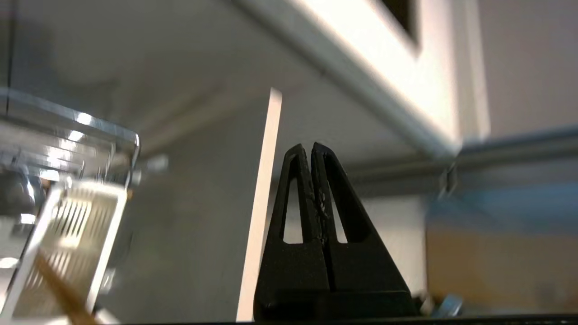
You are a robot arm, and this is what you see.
Give me the depth of the surface at (163,124). Maybe 60.9 centimetres.
Tell me the distance between the camera and the surface at (186,108). 53.8 centimetres from the camera.
Say how far the surface at (177,118) is from the surface at (186,108). Best guess: 4.8 centimetres.
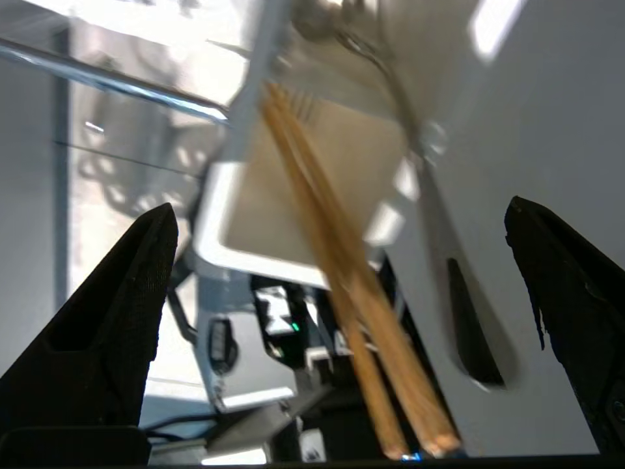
Give me the depth of the surface at (117,164). Maybe 80.0 centimetres.
Tell me the distance between the camera and the surface at (177,159). 80.3 centimetres from the camera.
Say how far the surface at (117,164) is from the surface at (268,373). Best guess: 48.6 centimetres.
